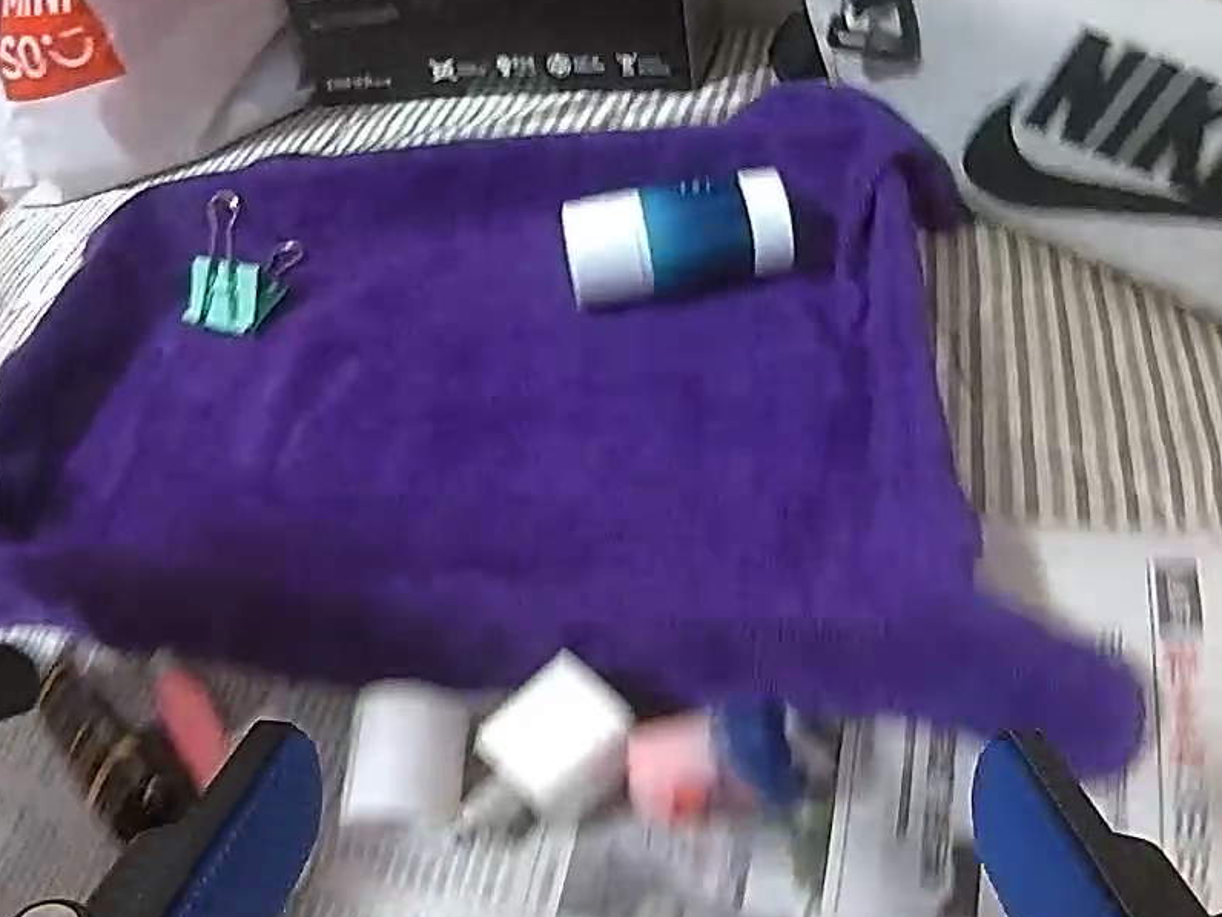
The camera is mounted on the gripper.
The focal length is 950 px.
First claim: the white charger plug is closer to the camera than the bottle at (677, 234). Second claim: the bottle at (677, 234) is closer to the camera than the white charger plug. Which should be rejected, the second claim or the first claim?
the second claim
Pulled directly away from the camera, would the white charger plug lead the way ahead of the bottle at (677, 234)?
no
With columns numbered from the right edge, is the column shift that would bring the binder clip to the centre negative or positive?
negative
With a horizontal ruler's zero at the left edge of the photo, which has the larger reading, the white charger plug or the binder clip?
the white charger plug
